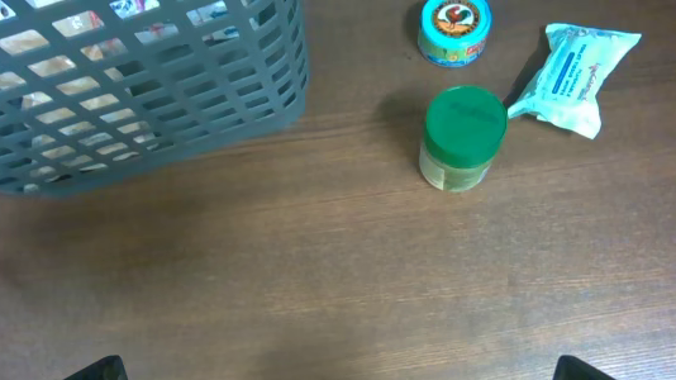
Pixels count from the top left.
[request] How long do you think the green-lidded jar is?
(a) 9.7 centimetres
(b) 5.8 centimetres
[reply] a
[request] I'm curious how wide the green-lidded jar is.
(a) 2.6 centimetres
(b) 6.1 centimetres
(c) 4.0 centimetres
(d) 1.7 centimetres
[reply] b
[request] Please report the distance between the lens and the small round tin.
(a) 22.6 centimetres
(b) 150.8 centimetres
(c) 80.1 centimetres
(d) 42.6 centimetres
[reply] d
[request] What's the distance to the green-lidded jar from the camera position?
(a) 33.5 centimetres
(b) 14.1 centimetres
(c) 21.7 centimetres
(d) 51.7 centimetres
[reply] a
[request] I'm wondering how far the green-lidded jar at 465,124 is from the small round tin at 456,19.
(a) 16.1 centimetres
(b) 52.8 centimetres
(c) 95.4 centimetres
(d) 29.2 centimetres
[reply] a
